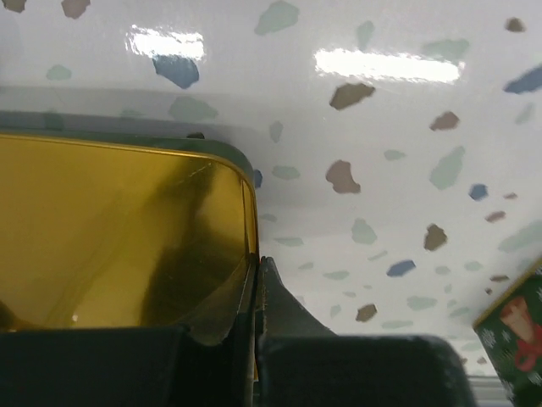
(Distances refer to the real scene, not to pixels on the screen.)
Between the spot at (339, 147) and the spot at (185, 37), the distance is 6.6 centimeters.
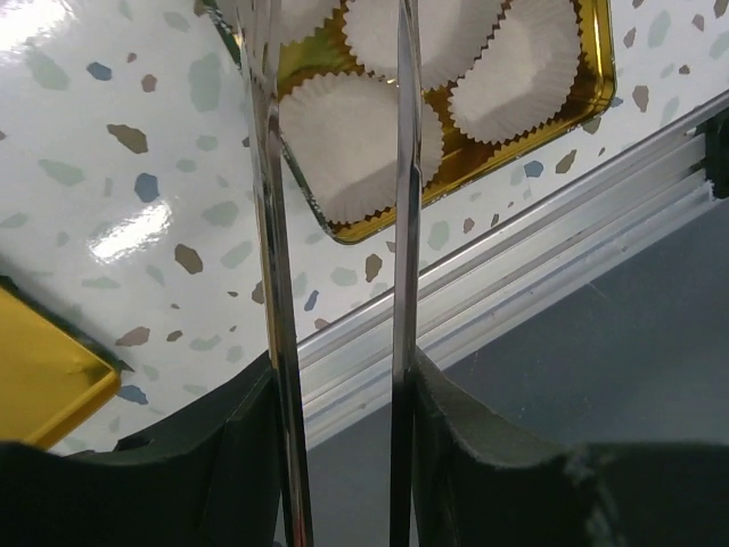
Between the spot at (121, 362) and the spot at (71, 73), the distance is 16.4 centimeters.
